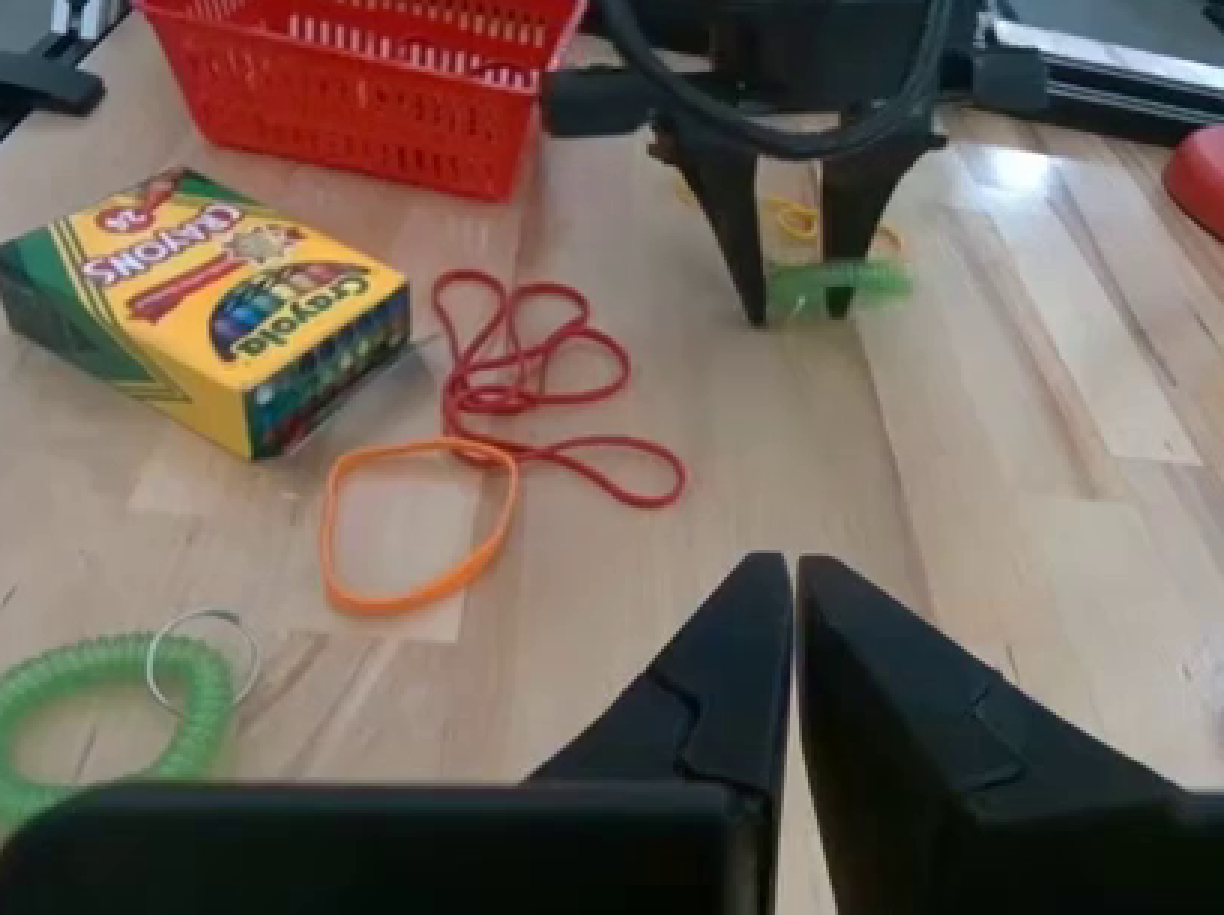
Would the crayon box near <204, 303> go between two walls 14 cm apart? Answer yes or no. Yes
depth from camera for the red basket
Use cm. 44.8 cm
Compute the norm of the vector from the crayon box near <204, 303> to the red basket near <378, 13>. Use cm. 22.8 cm
